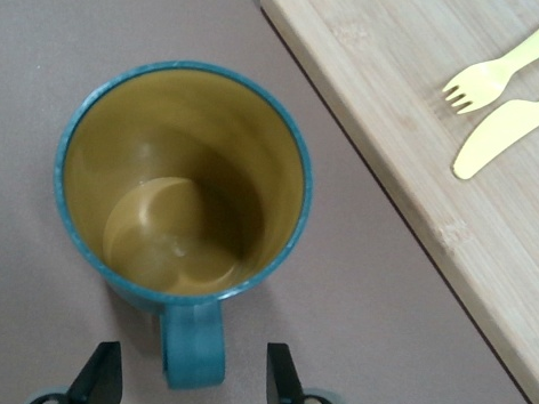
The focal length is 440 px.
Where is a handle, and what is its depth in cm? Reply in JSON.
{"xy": [192, 334], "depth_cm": 13.5}
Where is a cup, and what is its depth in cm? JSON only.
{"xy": [183, 167], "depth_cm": 22.6}
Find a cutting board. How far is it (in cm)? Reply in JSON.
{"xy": [380, 26], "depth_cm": 27.8}
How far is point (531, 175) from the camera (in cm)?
25.9
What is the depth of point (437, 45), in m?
0.28
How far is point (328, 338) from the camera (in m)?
0.23
